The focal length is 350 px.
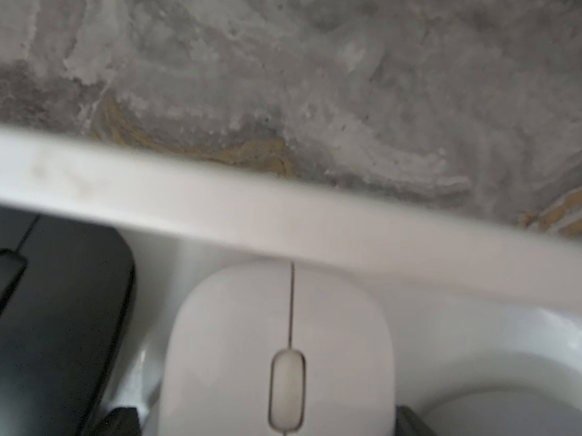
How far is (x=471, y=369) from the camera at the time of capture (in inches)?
4.23

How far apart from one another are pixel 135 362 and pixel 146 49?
8.3 cm

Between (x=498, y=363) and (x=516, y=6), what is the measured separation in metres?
0.092

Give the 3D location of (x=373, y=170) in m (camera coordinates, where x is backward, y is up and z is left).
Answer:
(-0.100, 0.012, -0.022)

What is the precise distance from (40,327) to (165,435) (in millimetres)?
34

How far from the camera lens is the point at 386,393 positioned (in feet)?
0.270

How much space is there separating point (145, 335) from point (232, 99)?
68 mm

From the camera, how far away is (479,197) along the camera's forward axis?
10.3 centimetres

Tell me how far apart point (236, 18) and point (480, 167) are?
0.077 meters

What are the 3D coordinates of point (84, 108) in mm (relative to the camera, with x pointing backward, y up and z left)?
(-93, 28, 57)

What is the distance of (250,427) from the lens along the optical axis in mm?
73

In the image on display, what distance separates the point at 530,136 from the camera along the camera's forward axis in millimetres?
101

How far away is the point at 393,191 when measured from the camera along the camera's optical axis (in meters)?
0.101

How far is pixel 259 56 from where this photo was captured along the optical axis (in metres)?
0.094

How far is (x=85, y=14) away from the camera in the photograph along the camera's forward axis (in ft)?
0.294

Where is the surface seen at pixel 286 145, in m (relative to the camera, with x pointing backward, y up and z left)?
(-0.097, 0.019, 0.002)

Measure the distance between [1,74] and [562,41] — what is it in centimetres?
15.0

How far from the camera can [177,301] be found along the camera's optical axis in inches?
3.86
